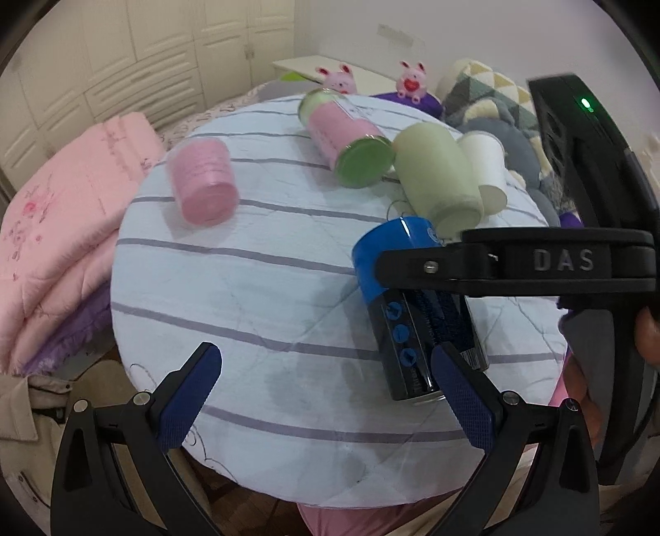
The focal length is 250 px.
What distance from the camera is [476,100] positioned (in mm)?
639

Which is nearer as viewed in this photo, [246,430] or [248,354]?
[246,430]

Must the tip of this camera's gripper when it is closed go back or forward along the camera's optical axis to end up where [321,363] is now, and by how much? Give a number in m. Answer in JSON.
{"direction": "forward", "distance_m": 0.034}

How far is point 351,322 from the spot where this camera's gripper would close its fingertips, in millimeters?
55

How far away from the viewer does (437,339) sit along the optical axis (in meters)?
0.12

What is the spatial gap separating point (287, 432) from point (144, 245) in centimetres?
20.9

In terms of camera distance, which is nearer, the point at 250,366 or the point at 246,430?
the point at 246,430

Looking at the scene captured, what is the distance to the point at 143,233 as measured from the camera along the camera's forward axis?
0.685 ft

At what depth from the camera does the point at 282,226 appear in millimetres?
222

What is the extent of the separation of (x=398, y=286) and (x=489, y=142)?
0.25 metres

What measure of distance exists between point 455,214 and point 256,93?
1476mm

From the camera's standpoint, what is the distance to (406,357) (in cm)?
12.5

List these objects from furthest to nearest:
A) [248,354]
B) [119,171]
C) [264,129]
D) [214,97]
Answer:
[214,97] → [119,171] → [264,129] → [248,354]

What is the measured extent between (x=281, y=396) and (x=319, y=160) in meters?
0.24

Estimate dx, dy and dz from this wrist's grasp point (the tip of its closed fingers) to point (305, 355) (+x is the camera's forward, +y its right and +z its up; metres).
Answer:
(0.037, -0.013, -0.022)

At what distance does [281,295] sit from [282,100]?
0.35m

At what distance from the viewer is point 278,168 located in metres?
0.26

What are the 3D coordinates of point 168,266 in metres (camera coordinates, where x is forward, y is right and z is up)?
(0.193, -0.137, 0.005)

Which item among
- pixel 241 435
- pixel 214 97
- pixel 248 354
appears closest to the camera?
pixel 241 435

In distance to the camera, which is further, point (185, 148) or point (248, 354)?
point (185, 148)

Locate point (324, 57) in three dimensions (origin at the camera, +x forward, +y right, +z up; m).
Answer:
(1.296, 0.000, 1.483)

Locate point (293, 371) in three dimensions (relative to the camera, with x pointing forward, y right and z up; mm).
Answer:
(161, -21, -67)

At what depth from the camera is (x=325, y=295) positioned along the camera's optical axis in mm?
191

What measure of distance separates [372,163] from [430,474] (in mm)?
270

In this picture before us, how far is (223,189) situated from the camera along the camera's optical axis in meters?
0.19

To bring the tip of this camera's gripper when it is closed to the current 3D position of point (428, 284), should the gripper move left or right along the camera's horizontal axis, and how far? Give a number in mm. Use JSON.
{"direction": "right", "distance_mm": 44}

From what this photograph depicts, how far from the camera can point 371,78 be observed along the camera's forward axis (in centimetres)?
107.4
